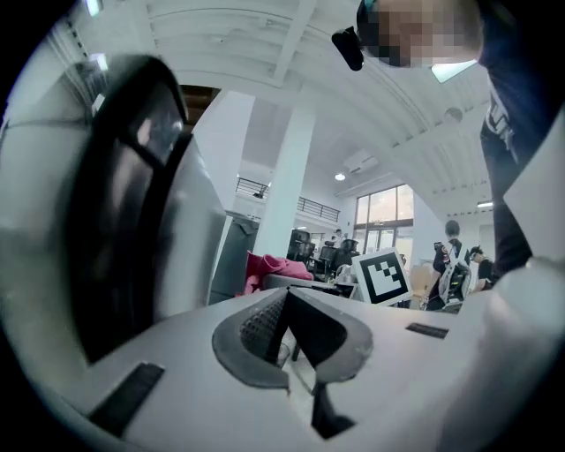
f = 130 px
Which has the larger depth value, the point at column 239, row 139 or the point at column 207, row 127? The point at column 239, row 139
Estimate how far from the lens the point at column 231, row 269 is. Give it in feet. Roughly 4.0 ft
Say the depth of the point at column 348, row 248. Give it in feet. Roughly 6.0 ft
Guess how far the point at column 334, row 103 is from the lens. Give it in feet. Roughly 4.1 ft
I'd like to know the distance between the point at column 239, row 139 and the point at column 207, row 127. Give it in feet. Roughly 5.9 ft
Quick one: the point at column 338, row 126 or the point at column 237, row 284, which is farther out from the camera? The point at column 338, row 126
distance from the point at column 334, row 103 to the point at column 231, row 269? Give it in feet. Roughly 7.2 ft
